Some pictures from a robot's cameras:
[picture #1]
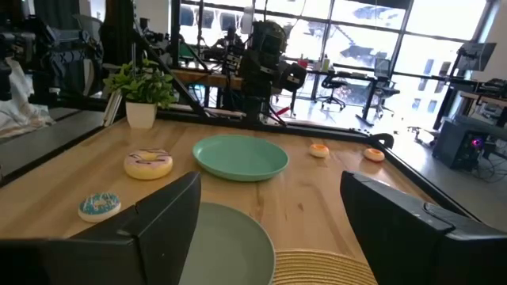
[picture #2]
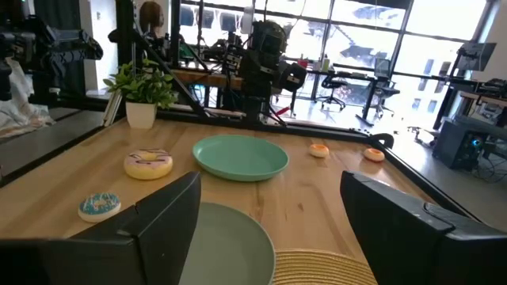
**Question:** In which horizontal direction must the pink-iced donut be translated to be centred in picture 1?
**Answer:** right

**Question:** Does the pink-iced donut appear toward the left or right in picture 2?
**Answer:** left

